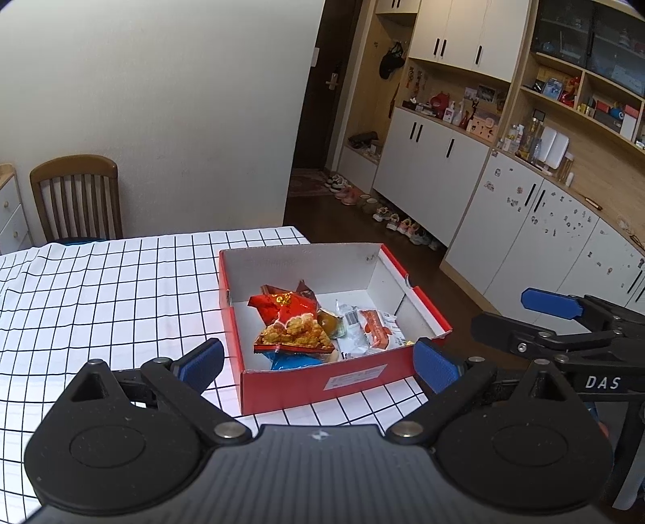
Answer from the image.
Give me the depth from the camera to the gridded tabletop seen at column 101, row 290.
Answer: The depth is 43.4 cm.
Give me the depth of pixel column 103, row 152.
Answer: The depth is 90.3 cm.
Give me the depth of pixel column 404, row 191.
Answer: The depth is 234.6 cm.
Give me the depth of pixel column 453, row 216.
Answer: The depth is 195.2 cm.
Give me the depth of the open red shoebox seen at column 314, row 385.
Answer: The depth is 33.2 cm.
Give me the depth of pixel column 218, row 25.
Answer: The depth is 81.2 cm.
